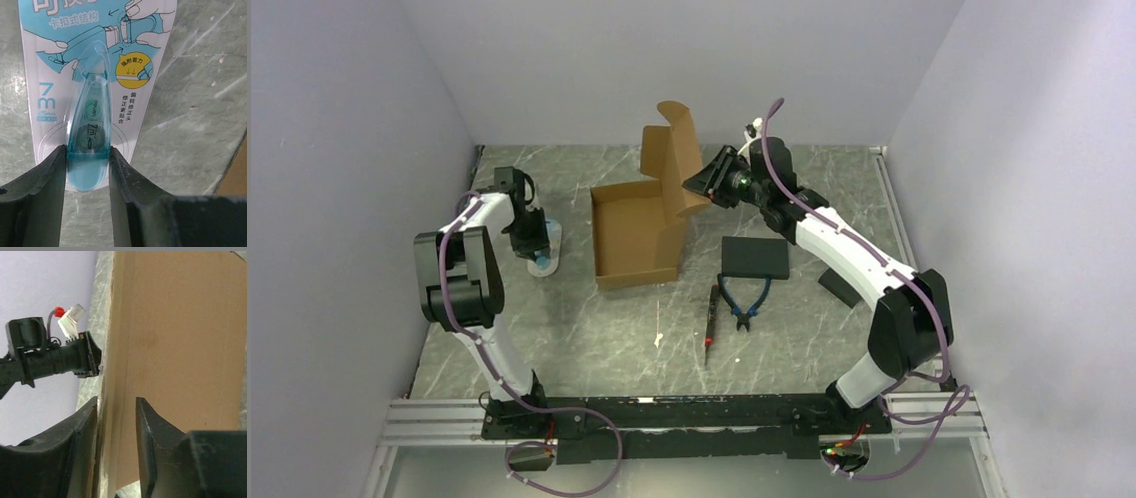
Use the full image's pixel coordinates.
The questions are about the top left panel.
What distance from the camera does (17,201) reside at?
0.188ft

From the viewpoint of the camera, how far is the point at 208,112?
0.169 meters

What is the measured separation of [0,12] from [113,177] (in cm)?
10.6

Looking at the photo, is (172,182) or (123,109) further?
(172,182)

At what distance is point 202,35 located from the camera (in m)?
0.136

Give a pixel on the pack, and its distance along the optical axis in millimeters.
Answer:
(96, 77), 130 millimeters

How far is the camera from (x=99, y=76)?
130 millimetres

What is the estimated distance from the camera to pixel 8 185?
79 mm

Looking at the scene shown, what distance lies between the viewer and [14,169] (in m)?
0.169

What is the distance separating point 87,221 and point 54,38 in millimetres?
179

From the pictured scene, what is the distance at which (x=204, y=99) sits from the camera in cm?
16.2

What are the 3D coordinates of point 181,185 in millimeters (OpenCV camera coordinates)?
(53, 57, 212)

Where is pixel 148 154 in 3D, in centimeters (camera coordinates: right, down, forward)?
(2.0, 2.5, 18.3)

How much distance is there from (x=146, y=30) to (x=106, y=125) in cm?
5.9

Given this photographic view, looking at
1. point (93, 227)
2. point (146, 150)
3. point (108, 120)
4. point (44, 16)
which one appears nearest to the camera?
point (44, 16)

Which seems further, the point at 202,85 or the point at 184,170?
the point at 184,170

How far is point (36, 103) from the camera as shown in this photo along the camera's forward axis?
141 mm

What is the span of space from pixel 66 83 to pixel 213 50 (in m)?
0.093
